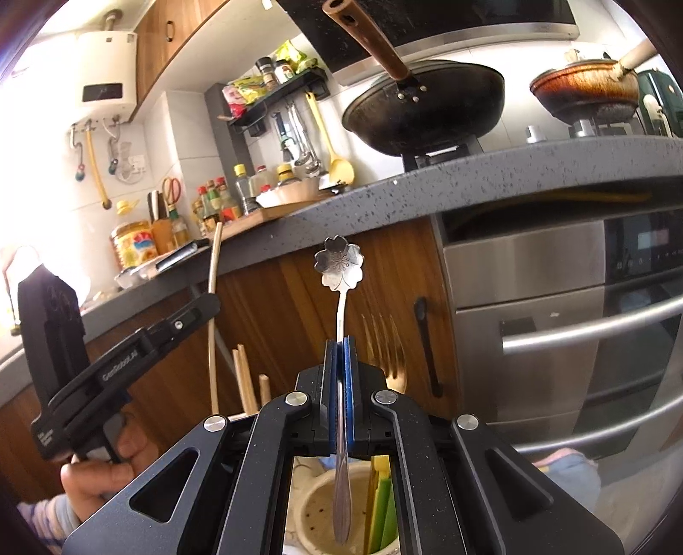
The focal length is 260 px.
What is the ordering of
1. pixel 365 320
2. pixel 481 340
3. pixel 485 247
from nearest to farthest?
pixel 485 247 < pixel 481 340 < pixel 365 320

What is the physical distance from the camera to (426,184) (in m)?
0.222

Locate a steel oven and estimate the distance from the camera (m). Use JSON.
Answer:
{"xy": [555, 308], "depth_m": 0.226}

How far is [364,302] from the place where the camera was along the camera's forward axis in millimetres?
333

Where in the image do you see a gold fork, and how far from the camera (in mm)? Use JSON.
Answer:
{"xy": [384, 342], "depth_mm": 343}

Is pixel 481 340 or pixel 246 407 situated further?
pixel 481 340

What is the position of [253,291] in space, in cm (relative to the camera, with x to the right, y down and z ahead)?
(-14.5, 1.6, 41.5)

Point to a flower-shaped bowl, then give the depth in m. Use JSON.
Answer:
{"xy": [340, 265], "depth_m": 0.131}

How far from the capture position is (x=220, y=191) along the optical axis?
0.790 metres

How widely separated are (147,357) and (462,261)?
0.942 feet

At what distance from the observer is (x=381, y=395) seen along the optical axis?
0.261 ft

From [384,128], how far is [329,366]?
434 millimetres

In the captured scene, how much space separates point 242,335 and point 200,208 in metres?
0.564

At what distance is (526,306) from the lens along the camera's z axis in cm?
24.3

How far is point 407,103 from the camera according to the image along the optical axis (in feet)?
1.095

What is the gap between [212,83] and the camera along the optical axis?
0.792 m

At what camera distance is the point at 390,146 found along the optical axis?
44.7 cm

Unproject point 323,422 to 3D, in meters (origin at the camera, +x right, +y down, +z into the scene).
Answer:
(-0.006, 0.044, 0.074)

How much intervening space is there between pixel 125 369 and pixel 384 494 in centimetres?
16.9

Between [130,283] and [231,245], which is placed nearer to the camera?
[231,245]
